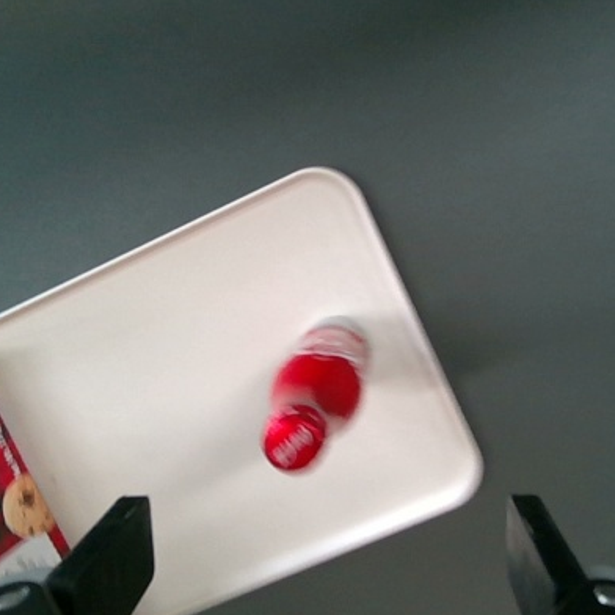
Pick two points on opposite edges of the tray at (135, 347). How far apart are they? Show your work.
Real size ~ 31.3 cm
Edge pixels: (45, 496), (416, 319)
Apparent size = sqrt((416 - 45)**2 + (496 - 319)**2) = 411 px
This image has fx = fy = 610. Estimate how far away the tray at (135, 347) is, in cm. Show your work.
Distance = focal length * real size / apparent size = 610 * 31.3 / 411 = 46.5 cm
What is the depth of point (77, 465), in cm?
45.7
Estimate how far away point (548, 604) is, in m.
0.104
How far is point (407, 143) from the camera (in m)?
0.427
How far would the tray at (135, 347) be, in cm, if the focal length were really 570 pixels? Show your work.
Distance = focal length * real size / apparent size = 570 * 31.3 / 411 = 43.4 cm
